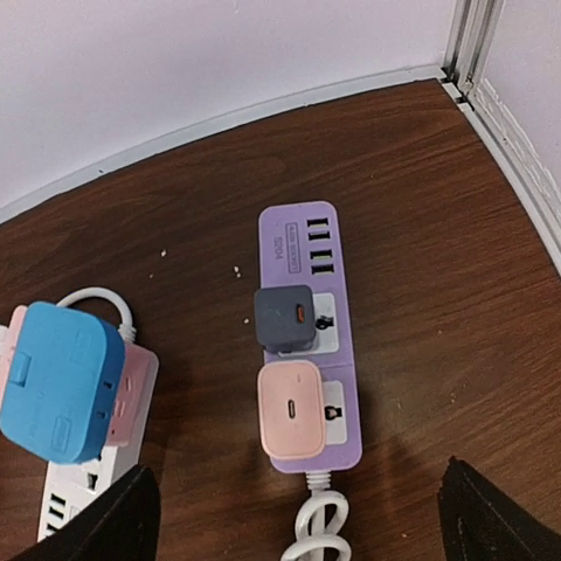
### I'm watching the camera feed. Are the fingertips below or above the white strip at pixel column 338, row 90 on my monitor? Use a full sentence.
The fingertips appear below the white strip at pixel column 338, row 90 in the 2D image.

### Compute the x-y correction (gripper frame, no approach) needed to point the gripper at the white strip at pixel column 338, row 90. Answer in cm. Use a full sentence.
Move the gripper 3.8 cm to the right and 11.0 cm up.

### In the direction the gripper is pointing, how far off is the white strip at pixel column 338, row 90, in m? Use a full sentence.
The white strip at pixel column 338, row 90 lies ahead of the gripper tips, along the gripper axis, by 0.308 m.

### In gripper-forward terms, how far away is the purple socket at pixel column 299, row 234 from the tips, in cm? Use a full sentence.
In the pointing direction, the distance still to close between the jaws and the purple socket at pixel column 299, row 234 is 16.5 cm.

